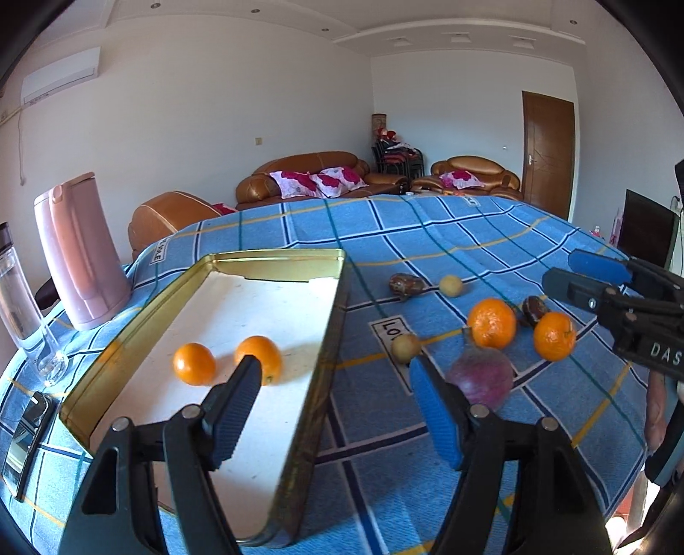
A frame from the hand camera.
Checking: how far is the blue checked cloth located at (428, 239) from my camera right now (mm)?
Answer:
The depth is 409mm.
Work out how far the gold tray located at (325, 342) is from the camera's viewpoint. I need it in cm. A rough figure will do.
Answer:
Around 17cm.
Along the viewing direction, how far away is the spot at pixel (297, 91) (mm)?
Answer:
It's 2576mm away.
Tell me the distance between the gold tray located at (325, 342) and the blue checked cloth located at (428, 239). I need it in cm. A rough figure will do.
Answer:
They're about 31cm apart.
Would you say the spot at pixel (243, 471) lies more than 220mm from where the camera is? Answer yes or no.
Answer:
no
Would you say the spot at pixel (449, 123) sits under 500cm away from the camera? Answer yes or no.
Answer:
yes
